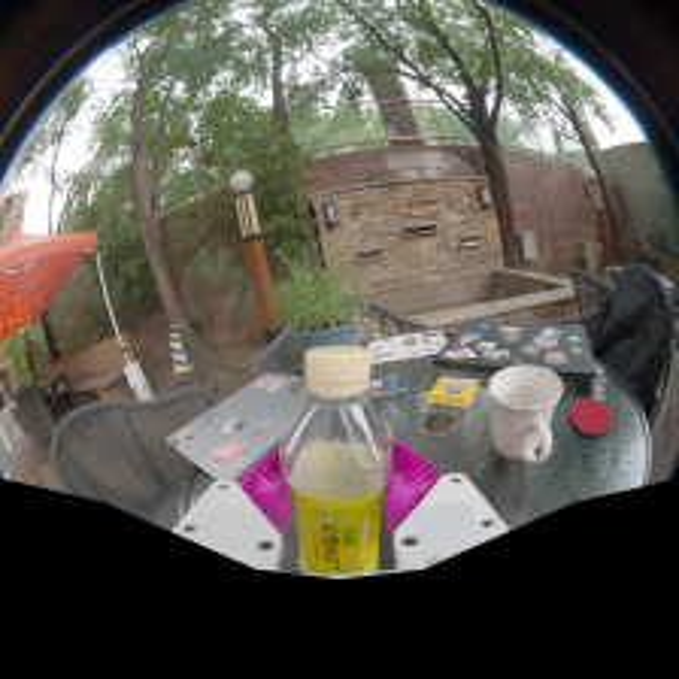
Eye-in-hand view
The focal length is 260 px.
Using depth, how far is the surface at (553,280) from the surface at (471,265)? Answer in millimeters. The Euclidean distance from the surface at (553,280) to the surface at (471,265) measures 1381 mm.
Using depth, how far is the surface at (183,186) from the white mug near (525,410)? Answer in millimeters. The Euclidean distance from the surface at (183,186) to the white mug near (525,410) measures 3530 mm.
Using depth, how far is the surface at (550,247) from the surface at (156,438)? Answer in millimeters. The Euclidean distance from the surface at (550,247) to the surface at (156,438) measures 4940 mm.
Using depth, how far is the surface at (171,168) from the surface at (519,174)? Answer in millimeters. The Euclidean distance from the surface at (171,168) to the surface at (519,174) measures 4879 mm.
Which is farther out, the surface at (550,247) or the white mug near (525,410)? Between the surface at (550,247) and the white mug near (525,410), the one lying at greater depth is the surface at (550,247).
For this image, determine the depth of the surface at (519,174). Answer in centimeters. In camera coordinates, the surface at (519,174) has a depth of 268.8 cm.
